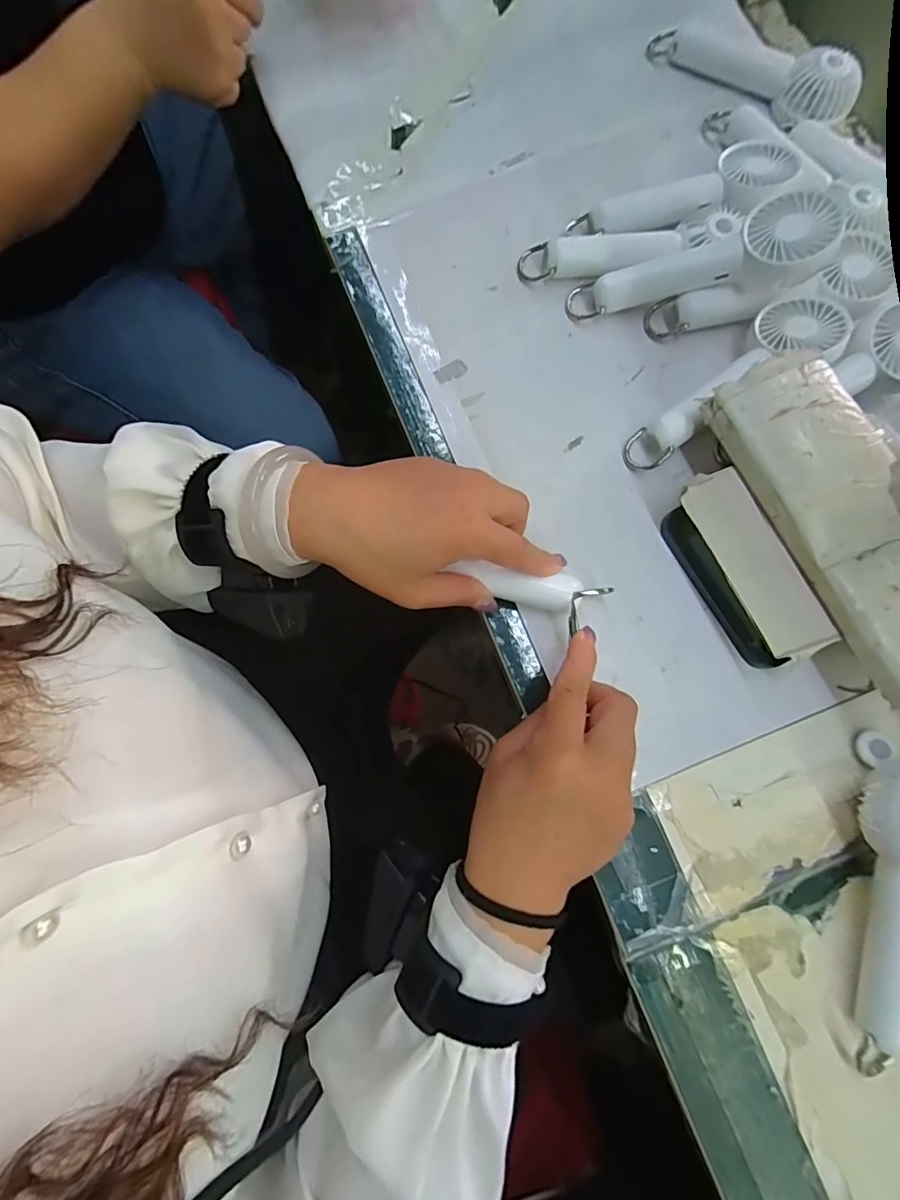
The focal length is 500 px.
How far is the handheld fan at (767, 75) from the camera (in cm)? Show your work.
Endpoints: (646, 57), (860, 94)
Actual span ≈ 17.3 cm
Apparent span = sqrt((860 - 646)^2 + (94 - 57)^2) = 217 px
Distance = focal length * actual span / apparent span = 500 * 17.3 / 217 = 39.9 cm
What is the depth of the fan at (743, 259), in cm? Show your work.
Endpoints: (573, 321), (835, 199)
Actual span ≈ 19.9 cm
Apparent span = sqrt((835 - 573)^2 + (321 - 199)^2) = 289 px
Distance = focal length * actual span / apparent span = 500 * 19.9 / 289 = 34.4 cm
